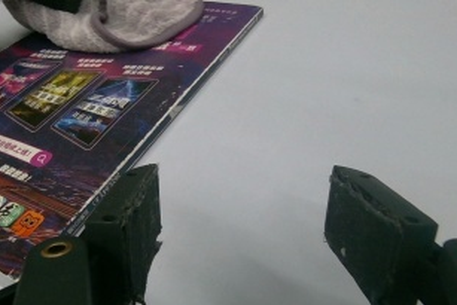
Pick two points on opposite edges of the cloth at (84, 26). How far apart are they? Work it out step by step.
Actual size: about 13.8 cm
Endpoints: (26, 26), (188, 26)
Size in pixels = 188 - 26 = 162 px
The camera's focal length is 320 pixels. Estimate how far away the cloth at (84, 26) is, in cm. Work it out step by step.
Distance = focal length * actual size / size in pixels = 320 * 13.8 / 162 = 27.3 cm
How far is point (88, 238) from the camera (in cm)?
7.1
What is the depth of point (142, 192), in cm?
8.7
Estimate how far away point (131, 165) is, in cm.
17.1
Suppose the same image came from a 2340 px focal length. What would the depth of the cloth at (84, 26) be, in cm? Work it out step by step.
Distance = focal length * actual size / size in pixels = 2340 * 13.8 / 162 = 199.3 cm
